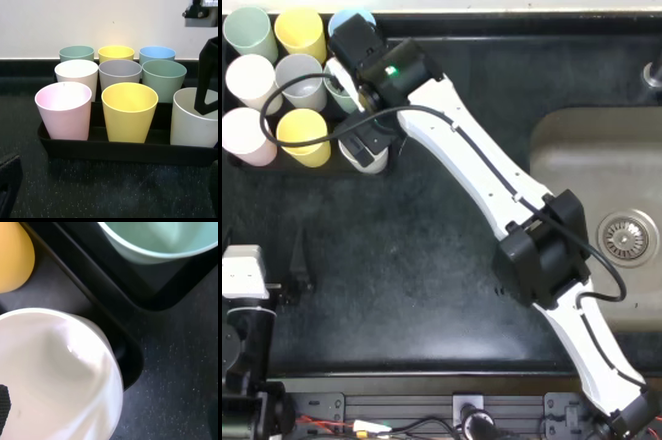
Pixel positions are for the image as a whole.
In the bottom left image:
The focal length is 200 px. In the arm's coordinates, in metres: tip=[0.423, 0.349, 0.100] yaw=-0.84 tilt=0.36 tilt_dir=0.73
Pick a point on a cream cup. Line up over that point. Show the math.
Cream cup: pixel (37, 371)
Going straight down, the gripper lands at: (110, 357)
Gap right in the image ≈ -0.054 m
Gap up in the image ≈ -0.004 m
Image right, in the arm's axes = (cos(yaw), sin(yaw)) = (cos(-0.84), sin(-0.84)) = (0.667, -0.745)
Image up, in the arm's axes = (-sin(yaw), cos(yaw)) = (0.745, 0.667)
Move = gap right * image right + gap up * image up = -0.054 * (0.667, -0.745) + (-0.004) * (0.745, 0.667) = (-0.039, 0.038) m
Target = tip + move = (0.423, 0.349) + (-0.039, 0.038) = (0.384, 0.387) m
Length of the move = sqrt((-0.039)^2 + 0.038^2) = 0.054 m
Already lined up (within 0.02 m)? 0.054 >= 0.02, so no
